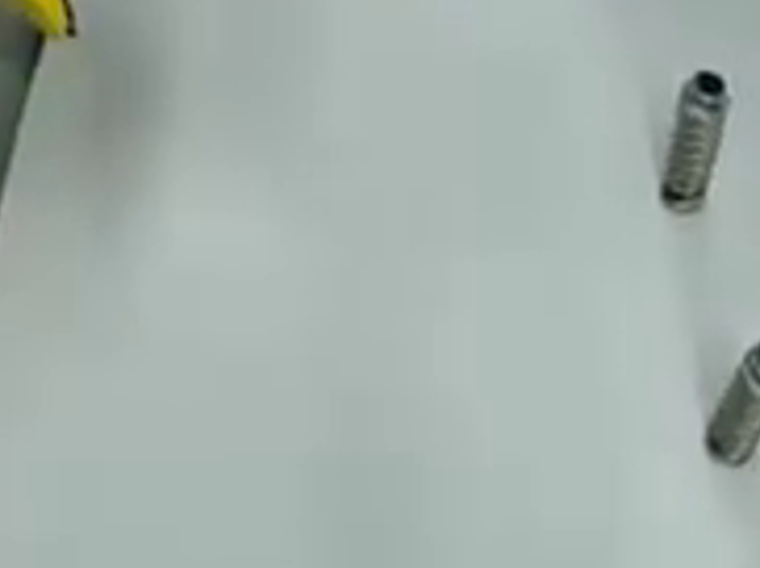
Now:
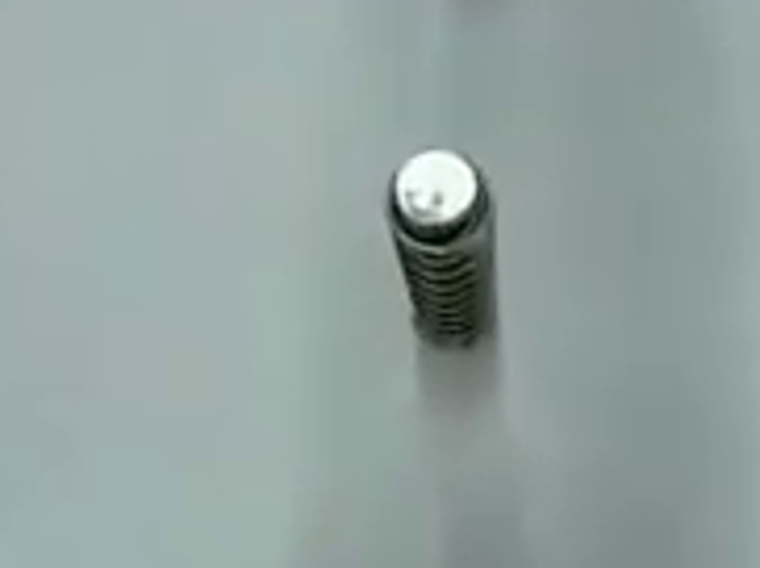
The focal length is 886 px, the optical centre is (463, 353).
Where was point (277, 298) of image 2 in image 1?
[609, 448]
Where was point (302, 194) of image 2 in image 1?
[608, 377]
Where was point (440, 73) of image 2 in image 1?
[678, 287]
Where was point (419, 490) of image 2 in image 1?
[728, 556]
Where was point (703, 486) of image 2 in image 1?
out of view
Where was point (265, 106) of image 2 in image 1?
[565, 319]
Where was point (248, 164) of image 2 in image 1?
[565, 360]
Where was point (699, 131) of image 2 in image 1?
out of view
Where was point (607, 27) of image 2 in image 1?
out of view
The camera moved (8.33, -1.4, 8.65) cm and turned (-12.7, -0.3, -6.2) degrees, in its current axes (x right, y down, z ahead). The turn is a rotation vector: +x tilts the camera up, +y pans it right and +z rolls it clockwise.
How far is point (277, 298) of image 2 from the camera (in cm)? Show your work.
Match in image 1: (609, 448)
Lens distortion: small
With the camera's turn undone = (609, 448) rotated by (12.7, 0.3, 6.2) degrees = (613, 267)
Parallax in x = 613 − 277 = 336 px
Pixels from centre = 613 − 463 = 150 px
Depth = (focal length × move right − pixels from centre × move ahead) ÷ parallax = (886 × 8.33 − 150 × 8.65) ÷ 336 = (7380.38 − 1297.5) ÷ 336 = 6082.88 ÷ 336 = 18.1 cm
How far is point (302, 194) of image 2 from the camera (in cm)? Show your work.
Match in image 1: (608, 377)
Lens distortion: small
With the camera's turn undone = (608, 377) rotated by (12.7, 0.3, 6.2) degrees = (623, 195)
Parallax in x = 623 − 302 = 321 px
Pixels from centre = 623 − 463 = 160 px
Depth = (focal length × move right − pixels from centre × move ahead) ÷ parallax = (886 × 8.33 − 160 × 8.65) ÷ 321 = (7380.38 − 1384) ÷ 321 = 5996.38 ÷ 321 = 18.7 cm
